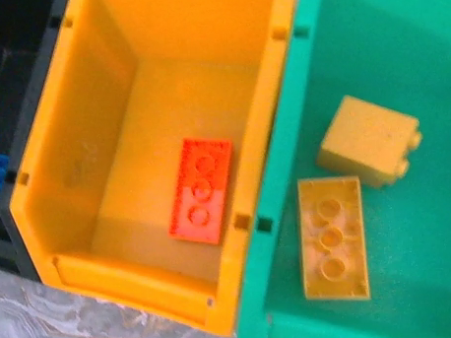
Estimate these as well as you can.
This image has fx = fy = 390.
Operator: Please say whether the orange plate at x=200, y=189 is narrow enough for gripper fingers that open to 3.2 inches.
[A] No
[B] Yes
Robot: [B] Yes
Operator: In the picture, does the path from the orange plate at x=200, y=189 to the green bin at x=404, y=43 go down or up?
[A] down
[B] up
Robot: [B] up
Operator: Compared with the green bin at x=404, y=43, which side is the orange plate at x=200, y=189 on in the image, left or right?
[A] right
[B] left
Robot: [B] left
